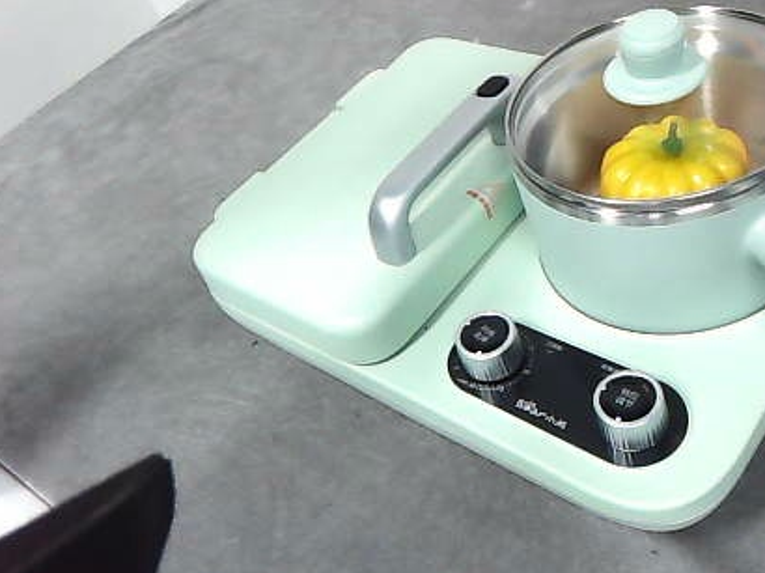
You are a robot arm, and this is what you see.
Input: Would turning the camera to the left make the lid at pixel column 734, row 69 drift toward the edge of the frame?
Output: yes
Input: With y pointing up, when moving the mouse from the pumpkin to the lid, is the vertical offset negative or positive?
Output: positive
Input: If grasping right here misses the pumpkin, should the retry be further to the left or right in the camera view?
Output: right
